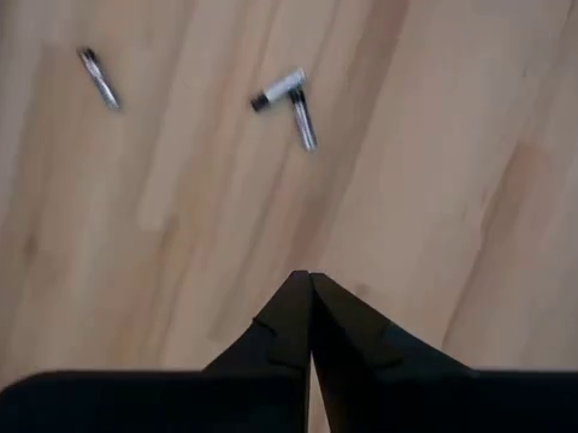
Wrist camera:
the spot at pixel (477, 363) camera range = 313 millimetres
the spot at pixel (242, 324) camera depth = 294 millimetres
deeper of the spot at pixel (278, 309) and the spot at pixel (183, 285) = the spot at pixel (183, 285)
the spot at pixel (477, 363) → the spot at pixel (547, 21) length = 263 millimetres
